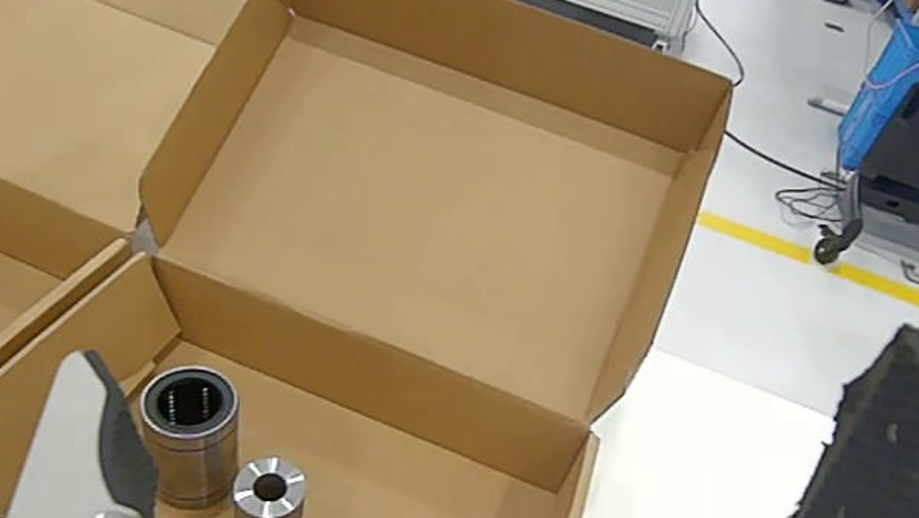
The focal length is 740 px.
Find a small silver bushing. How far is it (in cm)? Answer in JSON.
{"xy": [185, 407], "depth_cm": 41.7}
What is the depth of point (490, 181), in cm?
48.9
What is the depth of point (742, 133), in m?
2.536
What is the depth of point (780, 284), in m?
1.873
